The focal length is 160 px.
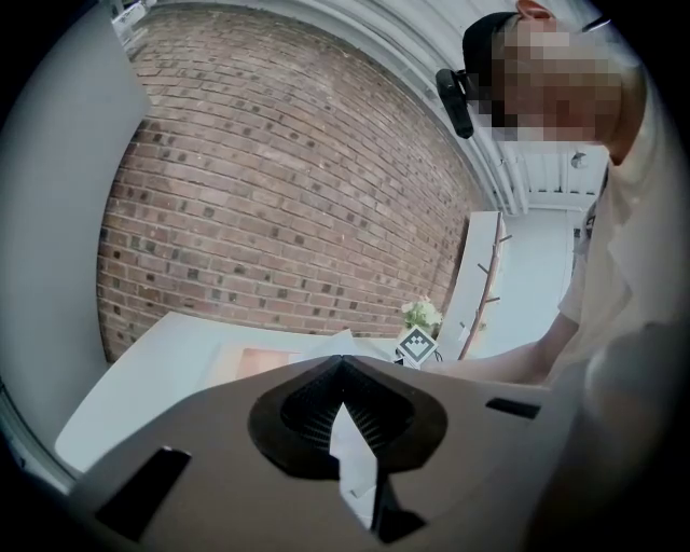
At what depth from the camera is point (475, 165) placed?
52.61 inches

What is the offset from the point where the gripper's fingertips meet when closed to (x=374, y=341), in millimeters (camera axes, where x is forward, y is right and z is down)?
(783, 173, 326)

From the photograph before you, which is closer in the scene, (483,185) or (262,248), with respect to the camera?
(262,248)

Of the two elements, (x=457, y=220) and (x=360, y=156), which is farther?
(x=457, y=220)

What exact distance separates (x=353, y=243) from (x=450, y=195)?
103.5 centimetres

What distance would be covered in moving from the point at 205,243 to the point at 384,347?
964 millimetres

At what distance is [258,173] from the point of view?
0.523 m

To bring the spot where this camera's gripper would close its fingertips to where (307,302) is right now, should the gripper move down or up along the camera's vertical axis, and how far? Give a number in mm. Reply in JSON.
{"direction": "down", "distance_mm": 68}

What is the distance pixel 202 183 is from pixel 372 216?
762mm

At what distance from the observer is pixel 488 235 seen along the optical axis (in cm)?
108.4

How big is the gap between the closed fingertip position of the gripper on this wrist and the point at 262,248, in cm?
60.3

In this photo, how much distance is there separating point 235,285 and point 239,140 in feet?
1.884

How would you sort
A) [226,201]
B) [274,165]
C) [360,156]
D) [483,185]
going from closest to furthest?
1. [226,201]
2. [274,165]
3. [360,156]
4. [483,185]

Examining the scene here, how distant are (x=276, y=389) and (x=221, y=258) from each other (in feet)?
2.110

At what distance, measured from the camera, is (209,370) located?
12.50 inches

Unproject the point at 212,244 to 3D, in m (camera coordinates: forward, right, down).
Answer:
(0.501, -0.482, -0.118)

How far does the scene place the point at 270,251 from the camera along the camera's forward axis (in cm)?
60.8

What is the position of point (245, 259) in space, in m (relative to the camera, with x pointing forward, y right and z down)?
(0.568, -0.378, -0.064)

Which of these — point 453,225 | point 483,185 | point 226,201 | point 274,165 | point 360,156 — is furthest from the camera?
point 483,185

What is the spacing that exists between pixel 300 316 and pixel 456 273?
143.2cm

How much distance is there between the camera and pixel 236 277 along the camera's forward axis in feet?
1.851

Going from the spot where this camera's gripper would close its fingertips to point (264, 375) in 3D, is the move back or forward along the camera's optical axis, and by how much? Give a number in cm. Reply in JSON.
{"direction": "back", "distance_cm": 3.7}

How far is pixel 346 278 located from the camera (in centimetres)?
79.8

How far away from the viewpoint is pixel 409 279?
102.7 cm

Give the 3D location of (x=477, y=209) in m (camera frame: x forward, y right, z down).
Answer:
(1.433, 1.487, -0.739)

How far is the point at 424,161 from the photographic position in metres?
0.922

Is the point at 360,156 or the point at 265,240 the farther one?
the point at 360,156
